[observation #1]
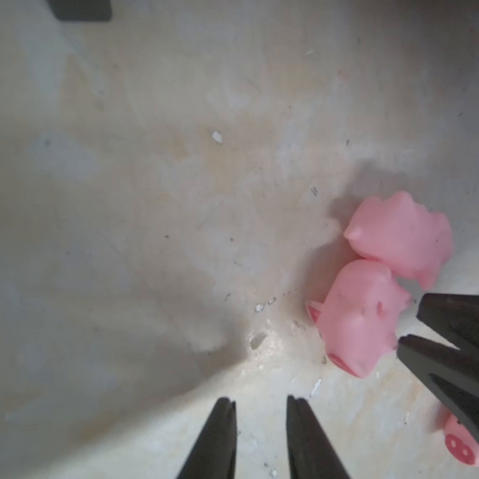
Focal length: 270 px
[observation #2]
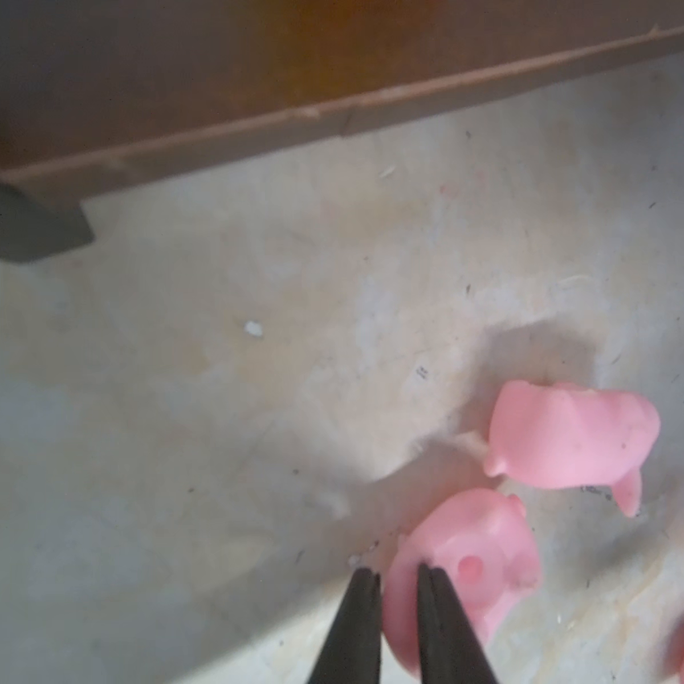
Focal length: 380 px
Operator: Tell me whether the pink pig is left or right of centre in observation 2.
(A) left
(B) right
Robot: B
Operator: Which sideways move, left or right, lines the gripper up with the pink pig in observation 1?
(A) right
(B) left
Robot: A
